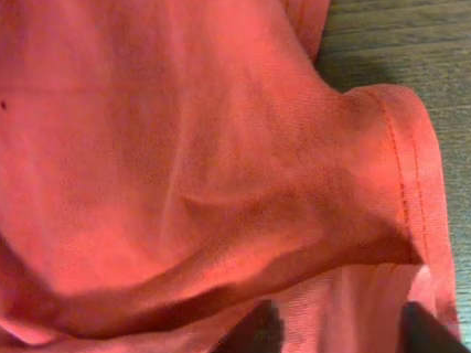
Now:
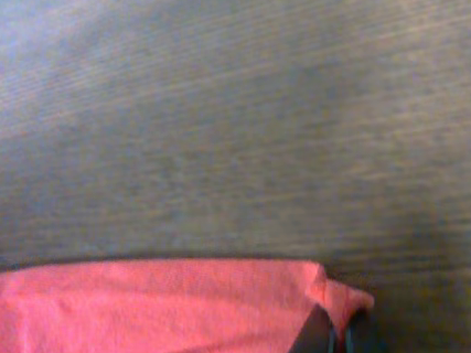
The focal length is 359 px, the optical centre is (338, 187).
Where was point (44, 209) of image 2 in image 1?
out of view
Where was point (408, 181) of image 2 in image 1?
out of view
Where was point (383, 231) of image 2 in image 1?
out of view
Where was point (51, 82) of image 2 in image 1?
out of view
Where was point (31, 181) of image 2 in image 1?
out of view
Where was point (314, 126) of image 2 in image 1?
out of view
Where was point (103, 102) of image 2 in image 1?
out of view
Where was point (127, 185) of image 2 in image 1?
out of view
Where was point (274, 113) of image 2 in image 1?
out of view
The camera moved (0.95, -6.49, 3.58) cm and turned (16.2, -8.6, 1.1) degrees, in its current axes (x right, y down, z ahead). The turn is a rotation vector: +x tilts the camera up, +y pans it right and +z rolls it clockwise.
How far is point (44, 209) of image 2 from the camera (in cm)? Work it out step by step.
Match in image 1: out of view, so can't triangulate
Estimated depth ≈ 14.6 cm
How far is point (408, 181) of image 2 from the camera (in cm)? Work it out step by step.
Match in image 1: out of view, so can't triangulate
Estimated depth ≈ 10.6 cm
